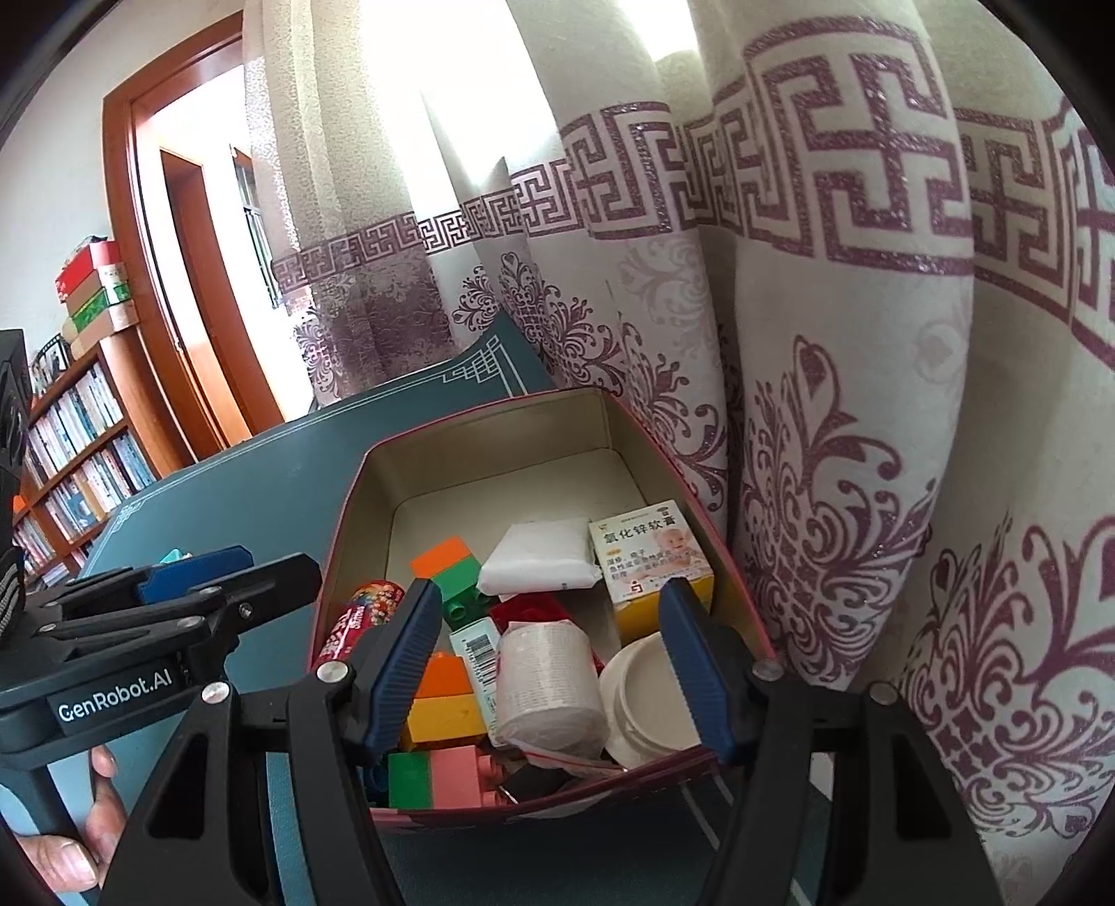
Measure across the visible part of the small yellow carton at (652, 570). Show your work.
Physical size ≈ 4.5 cm
Edge pixels: (606, 584), (705, 555)
Size in the image = √((705 − 606)² + (584 − 555)²) = 103 px
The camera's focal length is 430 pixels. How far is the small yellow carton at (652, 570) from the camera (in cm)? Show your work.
Depth = focal length × physical size / size in the image = 430 × 4.5 / 103 = 18.8 cm
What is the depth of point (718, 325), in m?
0.152
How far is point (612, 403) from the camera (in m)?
0.283
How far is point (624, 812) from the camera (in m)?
0.131
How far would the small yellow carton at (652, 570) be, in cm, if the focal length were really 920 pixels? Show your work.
Depth = focal length × physical size / size in the image = 920 × 4.5 / 103 = 40.2 cm
